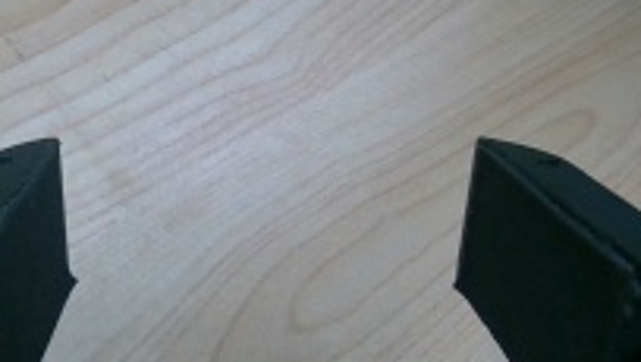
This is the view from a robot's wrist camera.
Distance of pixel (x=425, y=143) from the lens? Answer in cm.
18.1 cm

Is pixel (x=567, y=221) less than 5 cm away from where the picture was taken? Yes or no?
no

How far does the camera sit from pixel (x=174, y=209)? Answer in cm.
15.8 cm

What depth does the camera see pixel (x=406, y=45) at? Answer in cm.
19.8 cm

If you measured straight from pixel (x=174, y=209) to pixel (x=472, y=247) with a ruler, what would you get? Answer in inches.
3.0 in

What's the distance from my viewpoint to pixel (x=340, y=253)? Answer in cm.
16.0 cm

